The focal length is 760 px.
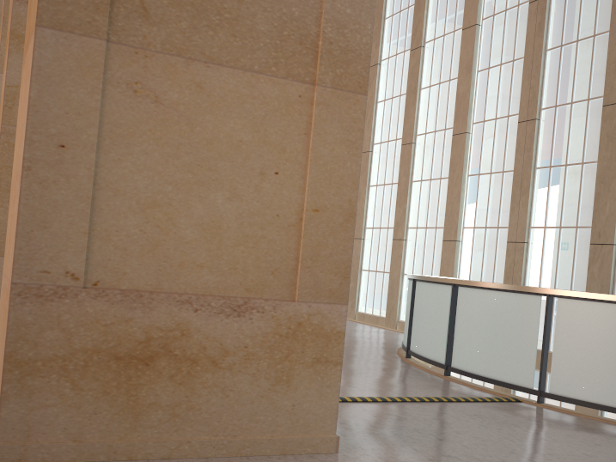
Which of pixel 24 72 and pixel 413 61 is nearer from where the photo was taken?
pixel 24 72

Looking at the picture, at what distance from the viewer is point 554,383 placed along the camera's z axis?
36.2 ft

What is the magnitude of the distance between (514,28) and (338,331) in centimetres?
1799

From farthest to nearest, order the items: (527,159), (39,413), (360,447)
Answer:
(527,159), (360,447), (39,413)

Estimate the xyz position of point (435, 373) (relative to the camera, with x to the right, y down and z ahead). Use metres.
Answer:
(2.32, 2.61, 13.65)

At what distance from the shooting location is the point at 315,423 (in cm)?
729

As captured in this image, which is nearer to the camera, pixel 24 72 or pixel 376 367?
pixel 24 72

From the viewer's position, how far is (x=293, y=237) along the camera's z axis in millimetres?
7228

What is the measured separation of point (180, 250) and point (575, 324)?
6578mm

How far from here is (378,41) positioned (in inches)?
1206

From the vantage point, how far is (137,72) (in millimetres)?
6657

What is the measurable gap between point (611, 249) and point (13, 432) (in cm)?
1540

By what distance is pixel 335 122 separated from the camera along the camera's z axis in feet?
24.2

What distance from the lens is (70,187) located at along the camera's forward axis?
6411 mm

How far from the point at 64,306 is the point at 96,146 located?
1354mm

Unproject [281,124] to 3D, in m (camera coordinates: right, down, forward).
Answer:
(-0.24, -0.99, 7.18)

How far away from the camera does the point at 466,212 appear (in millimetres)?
24093

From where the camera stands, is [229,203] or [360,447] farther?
[360,447]

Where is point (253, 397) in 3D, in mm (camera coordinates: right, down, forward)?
(-500, 1542, 7039)

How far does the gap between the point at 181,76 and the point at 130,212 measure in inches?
50.2

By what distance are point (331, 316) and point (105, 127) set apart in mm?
2684

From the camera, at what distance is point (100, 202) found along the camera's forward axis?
6536 mm

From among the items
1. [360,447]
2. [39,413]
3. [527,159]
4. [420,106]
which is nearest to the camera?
[39,413]
